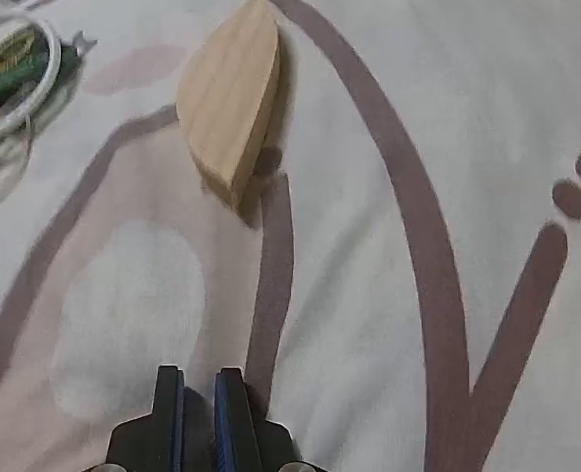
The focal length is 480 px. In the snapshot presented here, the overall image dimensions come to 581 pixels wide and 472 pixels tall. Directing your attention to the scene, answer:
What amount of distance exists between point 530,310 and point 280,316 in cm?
6.6

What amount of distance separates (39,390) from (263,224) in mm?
83

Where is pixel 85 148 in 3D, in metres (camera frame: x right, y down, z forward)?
(-0.079, -0.035, 0.176)

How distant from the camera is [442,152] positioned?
0.471 ft

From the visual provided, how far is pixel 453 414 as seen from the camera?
103 millimetres

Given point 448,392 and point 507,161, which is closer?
point 448,392

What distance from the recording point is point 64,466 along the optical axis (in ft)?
0.354

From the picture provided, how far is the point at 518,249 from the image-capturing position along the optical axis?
4.81 inches

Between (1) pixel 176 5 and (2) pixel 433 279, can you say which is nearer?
(2) pixel 433 279

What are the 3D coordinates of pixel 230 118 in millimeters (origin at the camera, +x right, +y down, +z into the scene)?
(-19, -39, 158)

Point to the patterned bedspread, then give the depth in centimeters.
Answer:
(508, 112), 14.8 centimeters

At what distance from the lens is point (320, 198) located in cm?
14.3

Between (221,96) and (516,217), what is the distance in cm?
10.5

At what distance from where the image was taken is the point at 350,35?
18.1 cm

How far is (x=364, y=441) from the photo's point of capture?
0.103m

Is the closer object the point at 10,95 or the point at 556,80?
the point at 556,80

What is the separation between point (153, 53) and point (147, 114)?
0.042 meters

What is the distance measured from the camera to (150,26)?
21.4 cm
